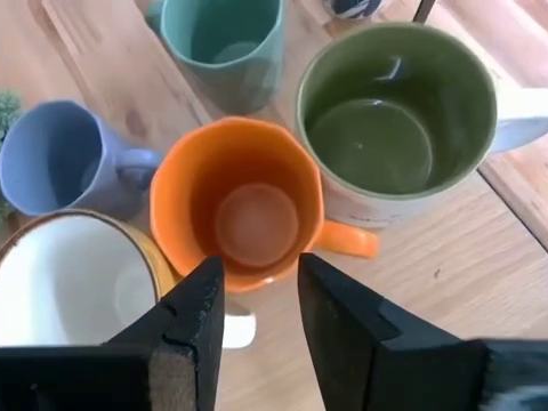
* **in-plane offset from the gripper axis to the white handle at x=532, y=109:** Right by 13.6 cm; up by 3.7 cm
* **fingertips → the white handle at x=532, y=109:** 16.7 cm
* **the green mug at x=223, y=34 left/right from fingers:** Left by 1.6 cm
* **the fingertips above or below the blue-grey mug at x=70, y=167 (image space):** Below
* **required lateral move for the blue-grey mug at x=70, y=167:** Left
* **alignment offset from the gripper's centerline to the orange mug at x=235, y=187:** Left by 0.6 cm; down by 2.6 cm
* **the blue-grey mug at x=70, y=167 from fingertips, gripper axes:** Left by 15.5 cm; down by 3.0 cm; forward by 23.1 cm
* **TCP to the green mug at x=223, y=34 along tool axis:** 26.8 cm
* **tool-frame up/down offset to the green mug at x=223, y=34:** Up by 8.3 cm
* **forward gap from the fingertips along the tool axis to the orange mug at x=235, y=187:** 16.0 cm
